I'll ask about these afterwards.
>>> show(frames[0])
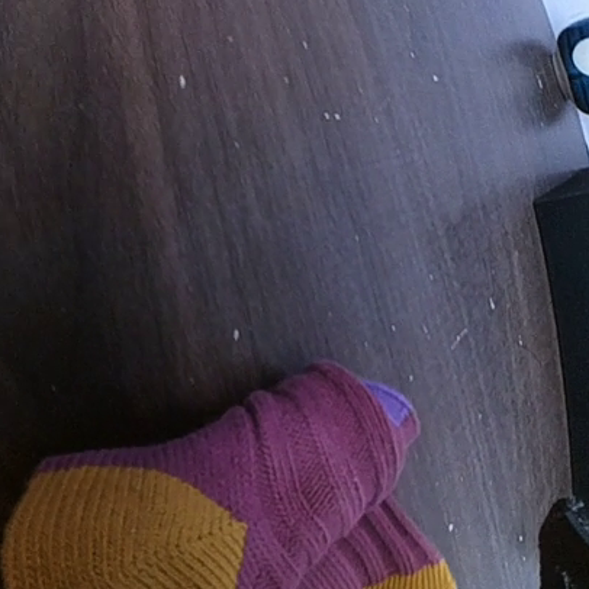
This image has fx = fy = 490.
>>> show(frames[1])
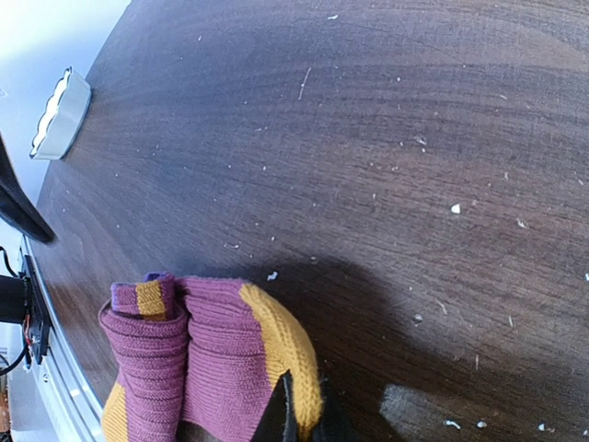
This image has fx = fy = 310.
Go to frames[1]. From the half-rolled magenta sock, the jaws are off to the right as seen in the photo.
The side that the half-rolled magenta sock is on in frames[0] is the left.
